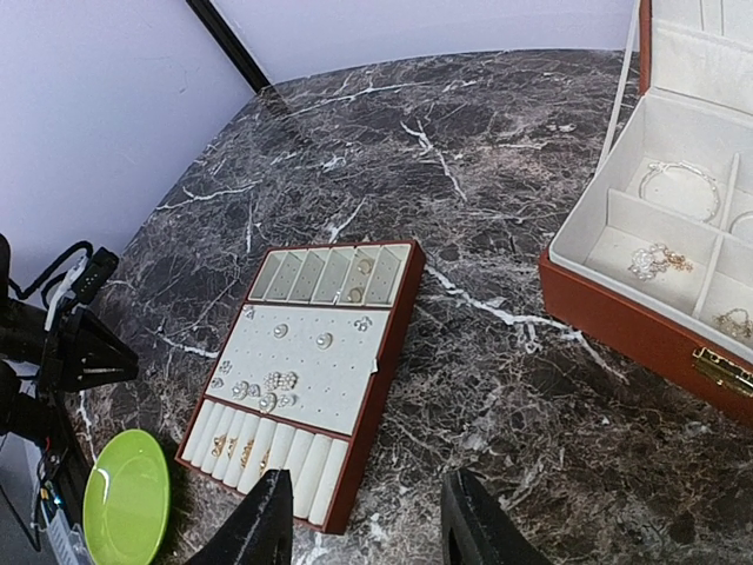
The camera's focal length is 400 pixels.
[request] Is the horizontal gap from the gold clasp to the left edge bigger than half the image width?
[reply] yes
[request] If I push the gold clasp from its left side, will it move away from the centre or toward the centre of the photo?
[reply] away from the centre
